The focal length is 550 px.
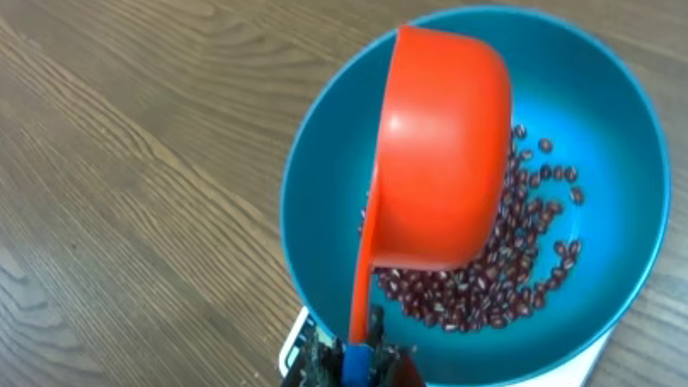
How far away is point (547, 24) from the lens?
23.3 cm

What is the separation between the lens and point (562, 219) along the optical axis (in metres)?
0.267

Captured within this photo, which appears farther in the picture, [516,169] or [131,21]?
[131,21]

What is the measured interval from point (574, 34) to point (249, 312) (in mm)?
268

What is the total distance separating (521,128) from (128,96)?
0.365 metres

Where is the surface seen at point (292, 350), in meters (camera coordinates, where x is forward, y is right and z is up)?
(0.340, -0.031, -0.094)

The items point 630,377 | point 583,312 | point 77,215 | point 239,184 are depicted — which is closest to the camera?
point 583,312

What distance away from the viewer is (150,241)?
0.440 m

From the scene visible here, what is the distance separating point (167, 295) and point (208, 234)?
0.054m

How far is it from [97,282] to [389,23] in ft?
1.002

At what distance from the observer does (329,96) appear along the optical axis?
0.276m

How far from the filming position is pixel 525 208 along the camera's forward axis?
271mm

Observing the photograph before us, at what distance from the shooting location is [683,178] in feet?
0.931

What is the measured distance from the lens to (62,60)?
566 millimetres

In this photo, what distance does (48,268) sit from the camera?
48.3 centimetres

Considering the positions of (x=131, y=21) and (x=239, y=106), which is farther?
(x=131, y=21)

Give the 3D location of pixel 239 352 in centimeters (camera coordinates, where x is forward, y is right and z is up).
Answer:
(37.5, -6.9, -10.5)

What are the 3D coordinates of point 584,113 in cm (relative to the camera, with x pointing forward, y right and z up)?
(25.8, 11.6, 3.8)

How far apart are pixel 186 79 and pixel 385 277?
0.282m

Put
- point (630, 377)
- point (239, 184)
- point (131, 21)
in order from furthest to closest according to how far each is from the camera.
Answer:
point (131, 21), point (239, 184), point (630, 377)

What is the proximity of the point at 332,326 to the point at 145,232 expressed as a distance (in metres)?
0.253

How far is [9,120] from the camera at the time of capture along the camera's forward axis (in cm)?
57.6

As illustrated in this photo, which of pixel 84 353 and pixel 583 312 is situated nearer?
pixel 583 312
